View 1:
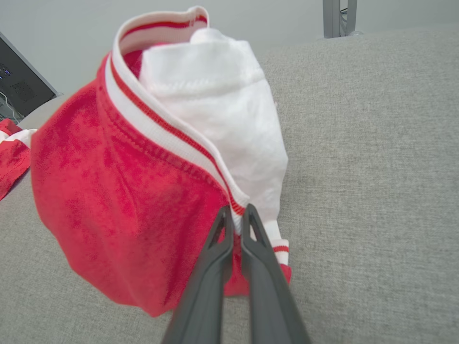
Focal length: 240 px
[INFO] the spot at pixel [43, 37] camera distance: 27.7 inches
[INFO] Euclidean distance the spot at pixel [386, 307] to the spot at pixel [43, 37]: 39.4 inches
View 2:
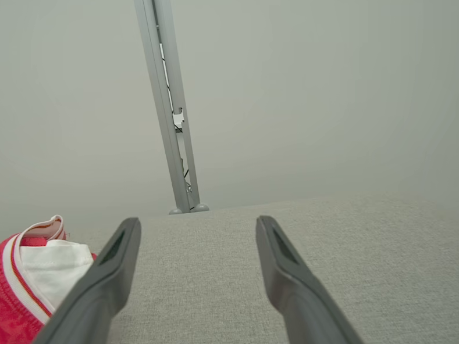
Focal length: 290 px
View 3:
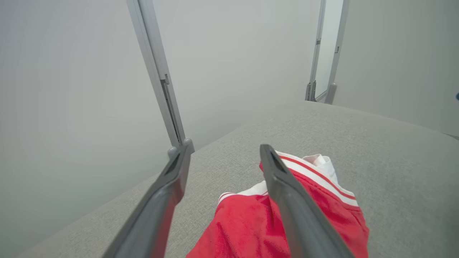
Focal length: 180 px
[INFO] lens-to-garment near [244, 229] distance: 6.8 inches
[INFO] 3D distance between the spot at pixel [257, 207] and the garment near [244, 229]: 1.1 inches
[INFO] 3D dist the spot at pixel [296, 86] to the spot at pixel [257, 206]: 42.2 inches
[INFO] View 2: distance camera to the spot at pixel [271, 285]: 3.5 inches
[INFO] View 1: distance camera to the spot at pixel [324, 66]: 9.5 inches
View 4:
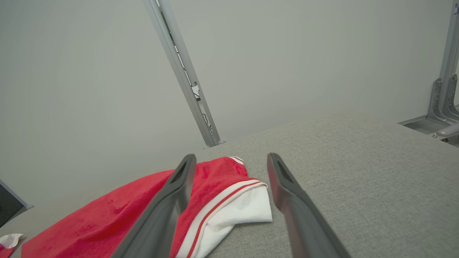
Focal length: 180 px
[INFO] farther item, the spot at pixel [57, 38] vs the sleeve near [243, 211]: the spot at pixel [57, 38]
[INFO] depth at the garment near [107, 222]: 8.9 inches
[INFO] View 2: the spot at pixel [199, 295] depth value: 11.1 inches
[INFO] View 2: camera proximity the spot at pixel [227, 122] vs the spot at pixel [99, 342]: the spot at pixel [99, 342]
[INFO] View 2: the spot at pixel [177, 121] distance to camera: 27.1 inches
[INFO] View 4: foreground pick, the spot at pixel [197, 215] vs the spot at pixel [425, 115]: the spot at pixel [197, 215]
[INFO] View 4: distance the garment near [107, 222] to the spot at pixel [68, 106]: 25.0 inches
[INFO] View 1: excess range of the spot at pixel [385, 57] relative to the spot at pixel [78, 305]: 2.5 inches
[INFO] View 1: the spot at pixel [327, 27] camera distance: 20.0 inches
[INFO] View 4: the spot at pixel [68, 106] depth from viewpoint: 25.1 inches
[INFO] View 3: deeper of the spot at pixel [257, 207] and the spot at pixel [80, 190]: the spot at pixel [80, 190]
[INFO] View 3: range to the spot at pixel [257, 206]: 7.6 inches
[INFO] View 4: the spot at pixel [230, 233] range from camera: 8.4 inches
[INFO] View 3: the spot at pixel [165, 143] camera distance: 25.0 inches
